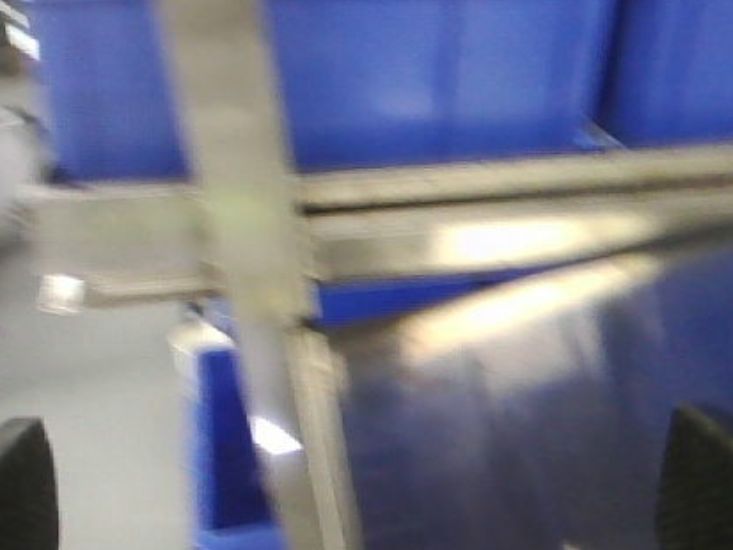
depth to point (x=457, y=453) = 53.1 cm.
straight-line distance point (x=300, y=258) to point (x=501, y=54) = 23.8 cm.
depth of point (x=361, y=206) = 70.2 cm.
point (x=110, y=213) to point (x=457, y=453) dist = 31.3 cm.
